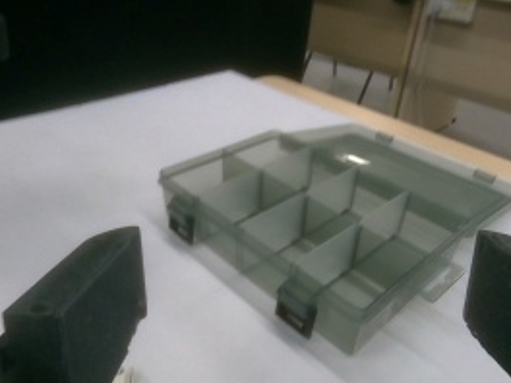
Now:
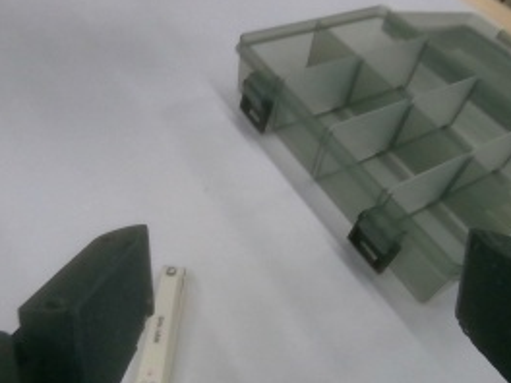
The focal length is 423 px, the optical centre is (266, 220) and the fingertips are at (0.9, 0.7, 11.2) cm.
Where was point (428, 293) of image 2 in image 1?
[352, 345]
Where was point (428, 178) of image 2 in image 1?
[329, 249]
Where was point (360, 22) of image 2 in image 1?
[259, 144]
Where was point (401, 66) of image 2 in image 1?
[298, 171]
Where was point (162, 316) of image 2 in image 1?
out of view
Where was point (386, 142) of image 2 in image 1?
[297, 231]
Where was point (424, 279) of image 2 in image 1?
[347, 334]
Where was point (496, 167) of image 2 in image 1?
[392, 233]
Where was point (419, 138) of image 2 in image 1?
[325, 223]
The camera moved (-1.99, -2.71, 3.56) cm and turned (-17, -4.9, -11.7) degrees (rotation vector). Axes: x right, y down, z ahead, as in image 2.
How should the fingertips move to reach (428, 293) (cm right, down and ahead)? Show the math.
In image 1: (352, 345)
Lens distortion: small
Corrected for the turn = (352, 345) rotated by (17, 4.9, 11.7) degrees = (371, 236)
Shift in x = 371 − 428 = -57 px
Pixels from centre = 371 − 266 = 105 px
Depth = (focal length × move right − pixels from centre × move ahead) ÷ shift = (423 × (-1.99) − 105 × 3.56) ÷ (-57) = (-841.77 − 373.8) ÷ (-57) = -1215.57 ÷ (-57) = 21.3 cm
Right of the camera = (x − centre x) × depth ÷ focal length = (428 − 266) × 21.3 ÷ 423 = 8.2 cm
Down from the camera = (y − centre y) × depth ÷ focal length = (293 − 220) × 21.3 ÷ 423 = 3.7 cm
From the fingertips = (right, down, depth) − fingertips = (8.2, 3.7, 21.3) − (0.9, 0.7, 11.2) = (7.3, 3.0, 10.1) cm
Would closing now pinch that exact spot? no
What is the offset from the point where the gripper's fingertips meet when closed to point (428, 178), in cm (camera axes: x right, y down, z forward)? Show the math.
In image 1: (329, 249)
Lens distortion: small
Corrected for the turn = (329, 249) rotated by (17, 4.9, 11.7) degrees = (374, 139)
Shift in x = 374 − 428 = -54 px
Pixels from centre = 374 − 266 = 108 px
Depth = (focal length × move right − pixels from centre × move ahead) ÷ shift = (423 × (-1.99) − 108 × 3.56) ÷ (-54) = (-841.77 − 384.48) ÷ (-54) = -1226.25 ÷ (-54) = 22.7 cm
Right of the camera = (x − centre x) × depth ÷ focal length = (428 − 266) × 22.7 ÷ 423 = 8.7 cm
Down from the camera = (y − centre y) × depth ÷ focal length = (178 − 220) × 22.7 ÷ 423 = -2.3 cm
From the fingertips = (right, down, depth) − fingertips = (8.7, -2.3, 22.7) − (0.9, 0.7, 11.2) = (7.8, -3.0, 11.5) cm
Would closing now pinch that exact spot? no
